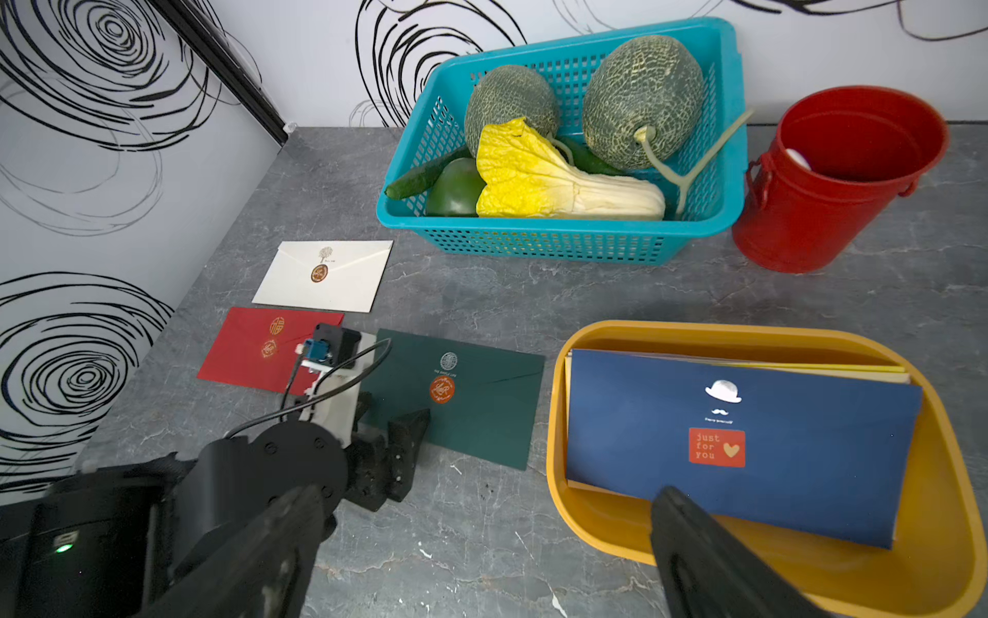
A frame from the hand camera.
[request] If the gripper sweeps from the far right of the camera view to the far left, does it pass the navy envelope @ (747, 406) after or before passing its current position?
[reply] Before
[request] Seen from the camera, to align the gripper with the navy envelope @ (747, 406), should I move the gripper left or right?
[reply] Right
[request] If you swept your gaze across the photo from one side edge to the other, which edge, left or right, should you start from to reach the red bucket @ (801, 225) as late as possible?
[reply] Left
